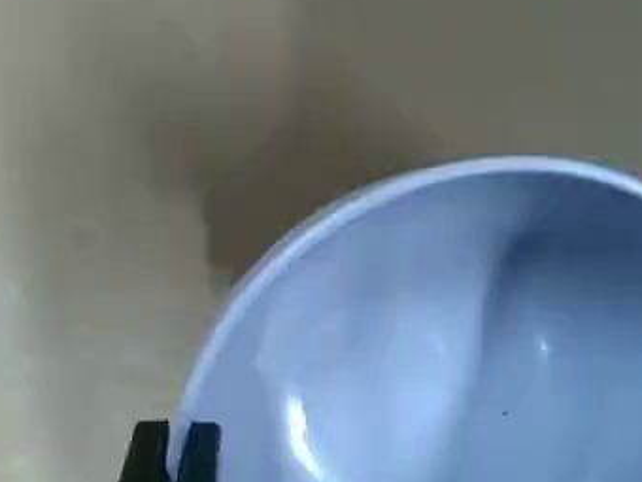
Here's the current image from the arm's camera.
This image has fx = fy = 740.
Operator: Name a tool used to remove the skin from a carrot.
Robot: A vegetable peeler
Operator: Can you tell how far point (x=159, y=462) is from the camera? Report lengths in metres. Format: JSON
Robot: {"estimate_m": 0.131}
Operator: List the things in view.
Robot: A bowl, dark gripper fingertips, a beige surface
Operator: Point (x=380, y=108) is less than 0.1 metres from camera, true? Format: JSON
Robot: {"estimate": false}
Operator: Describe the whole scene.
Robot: A smooth, shiny, pale blue-purple bowl sits on a plain beige surface, partly cut off by the right and bottom edges of the photo. Two dark gripper fingertips are at the bottom, on either side of the bowl's rim. Soft shadows fall on the surface and inside the bowl.
